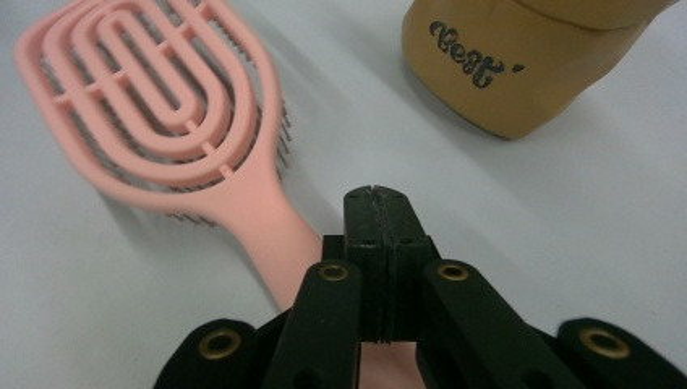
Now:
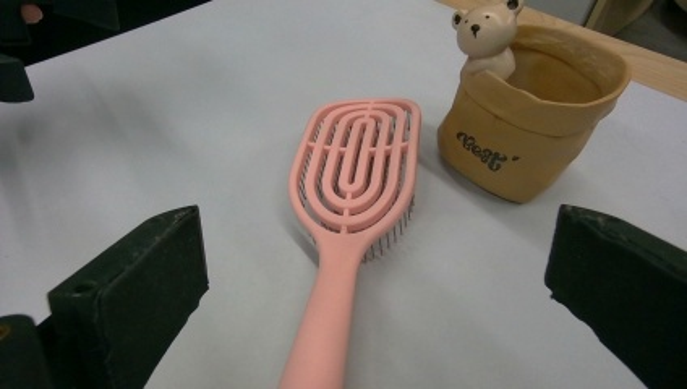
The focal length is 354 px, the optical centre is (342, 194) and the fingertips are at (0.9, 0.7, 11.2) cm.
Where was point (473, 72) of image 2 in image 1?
out of view
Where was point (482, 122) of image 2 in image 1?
[474, 3]
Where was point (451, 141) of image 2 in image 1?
[420, 38]
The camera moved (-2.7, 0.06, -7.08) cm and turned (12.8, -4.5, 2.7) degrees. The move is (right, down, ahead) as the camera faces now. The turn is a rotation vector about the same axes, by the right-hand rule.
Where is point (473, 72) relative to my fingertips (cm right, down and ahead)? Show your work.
Match in image 1: out of view, so can't triangulate
Depth by eye ≈ 18.2 cm
Right of the camera = (x - centre x) * depth / focal length = (473 - 342) * 18.2 / 354 = 6.7 cm
Down from the camera = (y - centre y) * depth / focal length = (72 - 194) * 18.2 / 354 = -6.3 cm
From the fingertips = (right, down, depth) - fingertips = (6.7, -6.3, 18.2) - (0.9, 0.7, 11.2) = (5.8, -7.0, 7.0) cm
Is that point where the fingertips would close? no
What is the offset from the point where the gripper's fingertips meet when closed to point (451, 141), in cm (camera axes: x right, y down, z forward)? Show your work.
Match in image 1: (420, 38)
Lens distortion: small
With the camera's turn undone = (420, 38) rotated by (-12.8, 4.5, -2.7) degrees = (438, 119)
Parallax in y = 119 - 141 = -22 px
Pixels from centre = 119 - 194 = -75 px
Depth = (focal length * move down - pixels from centre * move ahead) / parallax = (354 * 0.06 - (-75) * (-7.08)) / (-22) = (21.24 - 531) / (-22) = -509.76 / (-22) = 23.2 cm
Right of the camera = (x - centre x) * depth / focal length = (451 - 342) * 23.2 / 354 = 7.1 cm
Down from the camera = (y - centre y) * depth / focal length = (141 - 194) * 23.2 / 354 = -3.5 cm
From the fingertips = (right, down, depth) - fingertips = (7.1, -3.5, 23.2) - (0.9, 0.7, 11.2) = (6.2, -4.2, 12.0) cm
Is that point where the fingertips would close? no
